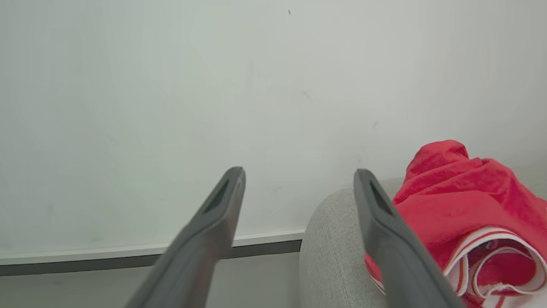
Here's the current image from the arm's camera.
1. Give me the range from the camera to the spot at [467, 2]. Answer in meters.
0.501
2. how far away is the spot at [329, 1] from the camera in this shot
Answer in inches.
20.2
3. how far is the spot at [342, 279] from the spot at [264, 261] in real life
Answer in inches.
19.4
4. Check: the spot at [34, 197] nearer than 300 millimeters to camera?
No.
